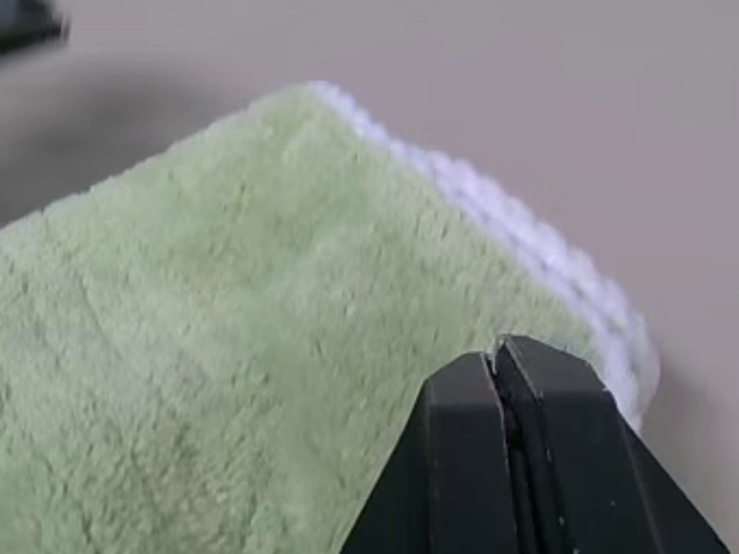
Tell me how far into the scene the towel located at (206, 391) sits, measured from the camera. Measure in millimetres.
about 144 millimetres
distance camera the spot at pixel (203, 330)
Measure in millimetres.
about 163 millimetres
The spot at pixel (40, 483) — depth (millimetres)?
about 131 millimetres
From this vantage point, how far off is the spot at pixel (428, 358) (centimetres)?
about 13.5 centimetres
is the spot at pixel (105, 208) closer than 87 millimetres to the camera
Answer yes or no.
no
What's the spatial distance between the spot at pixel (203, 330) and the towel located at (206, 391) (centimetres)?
about 2.1 centimetres
